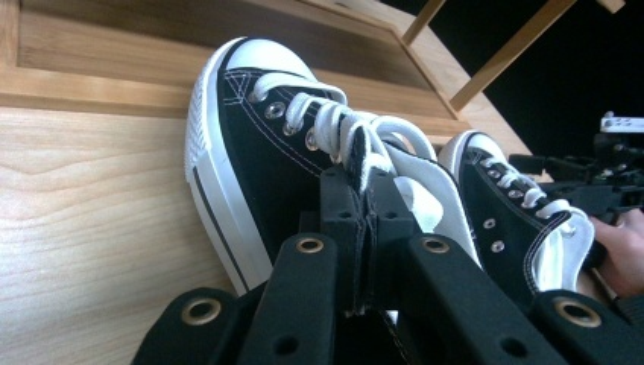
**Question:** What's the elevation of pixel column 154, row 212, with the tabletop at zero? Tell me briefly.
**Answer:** Relative to the tabletop, the height of pixel column 154, row 212 is 0 mm.

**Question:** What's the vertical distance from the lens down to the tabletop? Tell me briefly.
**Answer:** The lens's height over the tabletop is 172 mm.

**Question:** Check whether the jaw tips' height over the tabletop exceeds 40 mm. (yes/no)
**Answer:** yes

